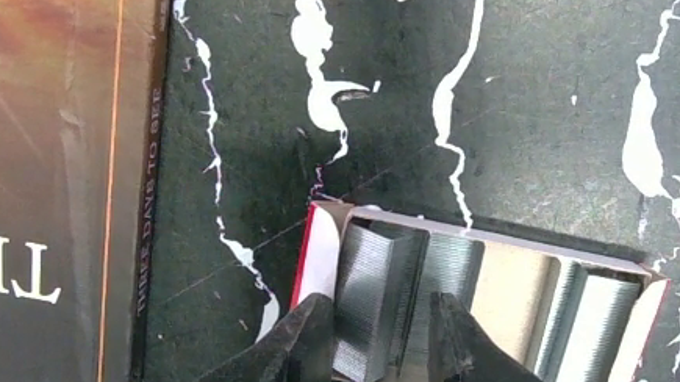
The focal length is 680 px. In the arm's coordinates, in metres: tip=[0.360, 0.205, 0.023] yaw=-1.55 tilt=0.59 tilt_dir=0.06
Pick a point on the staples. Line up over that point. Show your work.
Staples: pixel (371, 291)
Spot straight below the gripper: (376, 307)
Error right in the image ≈ -0.001 m
Error up in the image ≈ 0.004 m
Image right, in the arm's axes = (cos(yaw), sin(yaw)) = (cos(-1.55), sin(-1.55)) = (0.021, -1.000)
Image up, in the arm's axes = (-sin(yaw), cos(yaw)) = (1.000, 0.021)
Move = error right * image right + error up * image up = -0.001 * (0.021, -1.000) + 0.004 * (1.000, 0.021) = (0.004, 0.001) m
Goal = tip + move = (0.360, 0.205) + (0.004, 0.001) = (0.364, 0.206) m
Distance to move = sqrt(0.004^2 + 0.001^2) = 0.004 m
Lined up already (within 0.02 m)? 0.004 < 0.02, so yes
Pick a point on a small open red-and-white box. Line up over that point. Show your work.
Small open red-and-white box: pixel (515, 276)
Spot straight below the gripper: (376, 307)
Error right in the image ≈ 0.031 m
Error up in the image ≈ 0.005 m
Image right, in the arm's axes = (cos(yaw), sin(yaw)) = (cos(-1.55), sin(-1.55)) = (0.021, -1.000)
Image up, in the arm's axes = (-sin(yaw), cos(yaw)) = (1.000, 0.021)
Move = error right * image right + error up * image up = 0.031 * (0.021, -1.000) + 0.005 * (1.000, 0.021) = (0.006, -0.031) m
Goal = tip + move = (0.360, 0.205) + (0.006, -0.031) = (0.366, 0.174) m
Distance to move = sqrt(0.006^2 + (-0.031)^2) = 0.032 m
Lined up already (within 0.02 m)? 0.032 >= 0.02, so no
